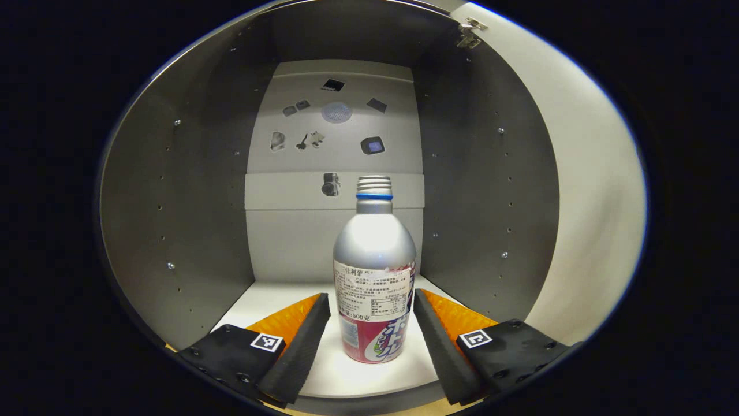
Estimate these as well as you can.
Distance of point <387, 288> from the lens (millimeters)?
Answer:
116mm
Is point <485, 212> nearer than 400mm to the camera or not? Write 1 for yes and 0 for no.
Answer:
1
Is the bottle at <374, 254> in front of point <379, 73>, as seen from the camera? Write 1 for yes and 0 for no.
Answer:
1
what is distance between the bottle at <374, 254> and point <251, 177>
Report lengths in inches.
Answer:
11.6in
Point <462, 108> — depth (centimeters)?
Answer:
21.7cm
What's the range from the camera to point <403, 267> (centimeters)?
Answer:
12.1cm
